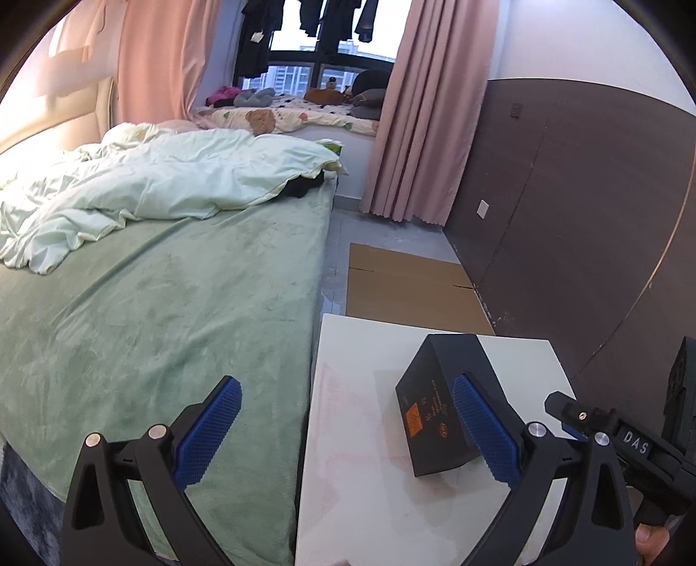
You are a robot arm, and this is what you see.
Need the farther of the bed at [152, 296] and the point at [369, 235] from the camera. -> point at [369, 235]
Camera distance of the point at [473, 308], in centimeters? Leave out the unit. -> 122.4
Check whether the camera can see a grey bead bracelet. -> no
